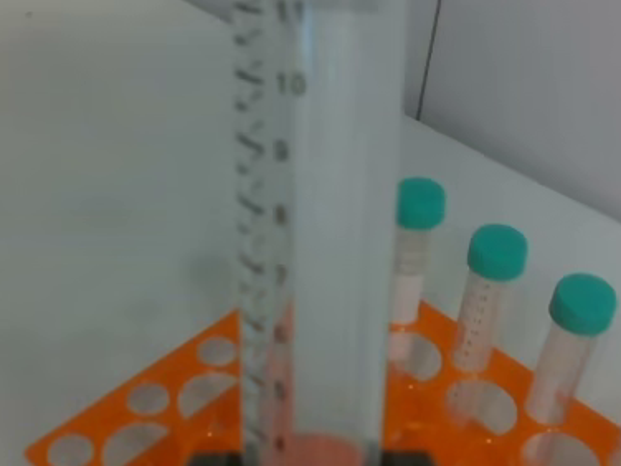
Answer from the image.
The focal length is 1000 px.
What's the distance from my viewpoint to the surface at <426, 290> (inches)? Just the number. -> 20.6
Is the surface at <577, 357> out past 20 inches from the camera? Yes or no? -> no
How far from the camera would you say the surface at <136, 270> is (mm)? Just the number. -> 514
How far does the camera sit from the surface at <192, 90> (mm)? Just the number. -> 646
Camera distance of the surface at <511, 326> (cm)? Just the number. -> 50.9
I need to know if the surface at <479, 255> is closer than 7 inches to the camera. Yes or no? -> no
